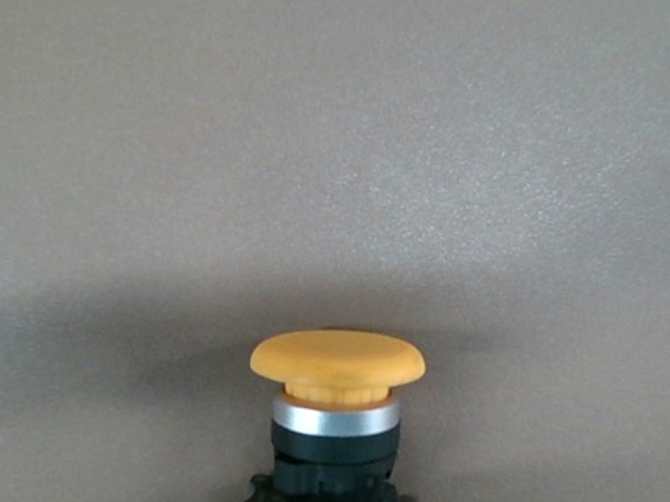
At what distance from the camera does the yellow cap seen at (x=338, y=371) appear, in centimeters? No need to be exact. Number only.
14
